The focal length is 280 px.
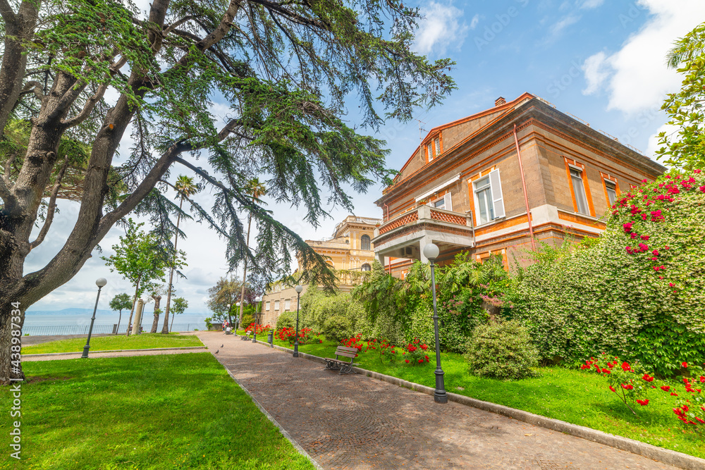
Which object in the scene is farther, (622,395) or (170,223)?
(170,223)

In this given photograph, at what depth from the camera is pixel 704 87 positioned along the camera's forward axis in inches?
303

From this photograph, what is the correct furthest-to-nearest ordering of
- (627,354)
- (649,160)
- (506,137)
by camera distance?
(649,160)
(506,137)
(627,354)

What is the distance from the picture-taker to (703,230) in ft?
18.9

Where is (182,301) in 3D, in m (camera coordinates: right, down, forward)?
(-28.06, 10.97, 46.75)

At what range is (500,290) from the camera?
29.4 feet

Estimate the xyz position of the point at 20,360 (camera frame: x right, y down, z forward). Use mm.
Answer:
(-7521, 2839, 6391)

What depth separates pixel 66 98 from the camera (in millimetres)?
6508

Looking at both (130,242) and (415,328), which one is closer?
(415,328)

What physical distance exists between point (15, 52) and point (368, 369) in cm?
1187

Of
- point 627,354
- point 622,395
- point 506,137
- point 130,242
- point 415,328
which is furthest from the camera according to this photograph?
point 130,242

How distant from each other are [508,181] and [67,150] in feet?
55.7

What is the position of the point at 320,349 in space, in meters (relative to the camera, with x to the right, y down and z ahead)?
(-1.60, 5.74, 14.12)

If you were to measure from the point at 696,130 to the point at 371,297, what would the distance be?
1174 centimetres

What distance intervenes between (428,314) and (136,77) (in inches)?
433

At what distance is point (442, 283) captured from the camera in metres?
10.2

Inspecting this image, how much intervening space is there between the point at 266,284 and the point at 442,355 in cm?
658

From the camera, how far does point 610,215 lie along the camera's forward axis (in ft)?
26.5

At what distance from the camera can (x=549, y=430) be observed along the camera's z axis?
464 cm

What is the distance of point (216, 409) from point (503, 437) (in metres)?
4.81

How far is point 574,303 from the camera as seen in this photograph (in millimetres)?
7164

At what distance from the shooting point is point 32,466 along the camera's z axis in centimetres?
306

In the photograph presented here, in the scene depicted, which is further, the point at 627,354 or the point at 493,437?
the point at 627,354
